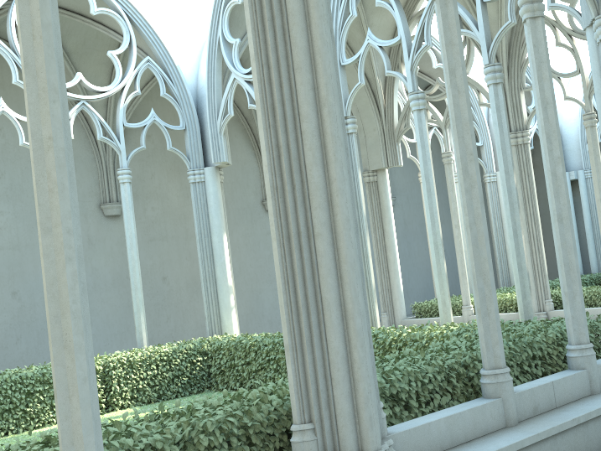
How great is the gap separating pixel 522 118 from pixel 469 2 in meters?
2.43

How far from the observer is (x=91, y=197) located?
17.4m

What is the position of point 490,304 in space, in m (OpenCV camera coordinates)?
(1.49, 0.62, 5.74)

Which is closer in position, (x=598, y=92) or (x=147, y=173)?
(x=598, y=92)

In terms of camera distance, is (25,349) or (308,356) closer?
(308,356)

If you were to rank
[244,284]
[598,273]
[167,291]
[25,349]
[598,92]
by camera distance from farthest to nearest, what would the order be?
[598,273] → [244,284] → [167,291] → [25,349] → [598,92]

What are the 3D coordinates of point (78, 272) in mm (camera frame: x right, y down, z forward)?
(-1093, 230, 3741)

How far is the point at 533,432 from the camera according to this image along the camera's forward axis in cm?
532

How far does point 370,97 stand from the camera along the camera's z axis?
16.8m

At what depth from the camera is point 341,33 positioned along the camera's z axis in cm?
1114

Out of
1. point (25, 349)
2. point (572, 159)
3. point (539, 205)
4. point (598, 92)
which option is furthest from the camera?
point (539, 205)

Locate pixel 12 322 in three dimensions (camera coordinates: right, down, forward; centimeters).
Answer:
(-600, 202, 1589)

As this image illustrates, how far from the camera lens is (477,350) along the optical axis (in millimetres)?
6518

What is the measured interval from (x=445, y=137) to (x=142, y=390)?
8076 mm

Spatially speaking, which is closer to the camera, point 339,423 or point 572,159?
point 339,423

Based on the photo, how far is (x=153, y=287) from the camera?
1799cm

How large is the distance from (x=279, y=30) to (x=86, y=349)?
2.27m

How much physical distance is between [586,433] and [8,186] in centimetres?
1369

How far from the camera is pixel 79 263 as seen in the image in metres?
3.77

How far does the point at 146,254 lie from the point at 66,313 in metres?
14.6

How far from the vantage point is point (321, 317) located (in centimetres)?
455

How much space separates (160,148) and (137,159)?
27.3 inches

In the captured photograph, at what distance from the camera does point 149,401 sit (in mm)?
11877
